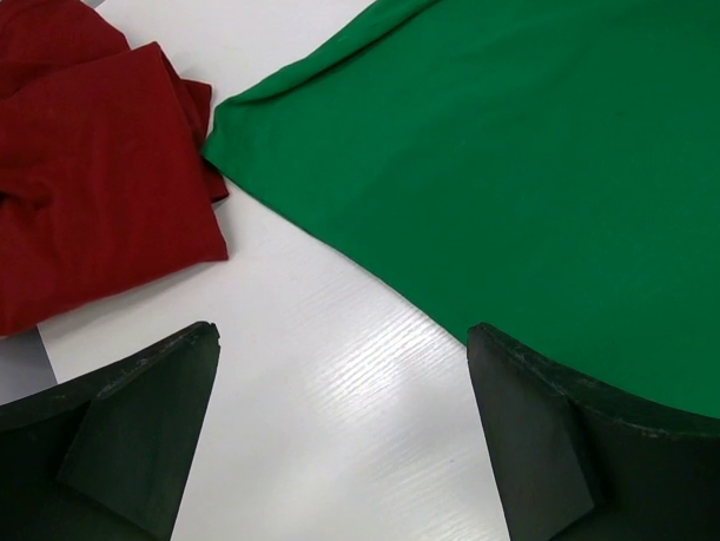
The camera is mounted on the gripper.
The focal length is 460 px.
- Depth estimate for the red t-shirt at (84, 179), please. In centimetres, please. Roughly is fine. Format: JSON
- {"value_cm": 35}
- In the actual world, the point at (377, 103) is how far from the red t-shirt at (84, 179) (centimetres)? Roughly is fine. Format: JSON
- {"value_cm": 24}
- So how far away from us is the point at (237, 83) in this picture (centimetres)? Roughly is fine. Format: JSON
- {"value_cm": 41}
- How far does the point at (299, 361) lie from the point of view of this shot (centimetres)? Roughly is fine. Format: JSON
- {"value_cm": 35}
- Estimate the distance from the camera to the point at (377, 103). In centimetres, please. Roughly is fine. Format: JSON
- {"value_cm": 37}
